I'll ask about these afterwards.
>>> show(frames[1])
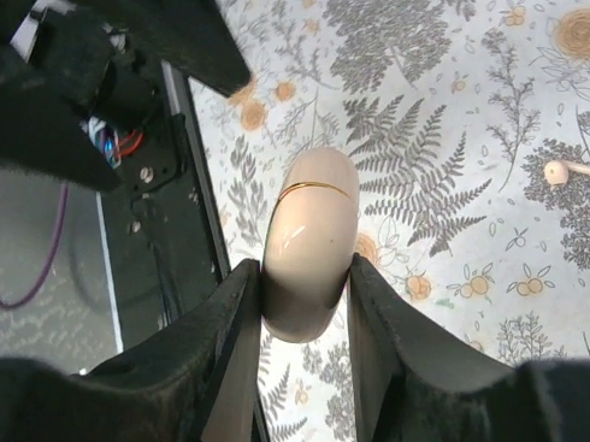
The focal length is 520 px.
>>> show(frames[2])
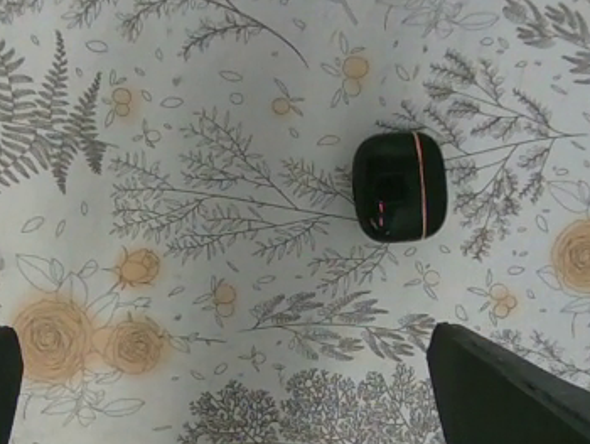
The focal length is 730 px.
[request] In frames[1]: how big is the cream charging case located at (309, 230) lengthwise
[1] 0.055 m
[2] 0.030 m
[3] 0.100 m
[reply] [1]
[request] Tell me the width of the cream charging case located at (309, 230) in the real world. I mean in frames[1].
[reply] 0.022 m
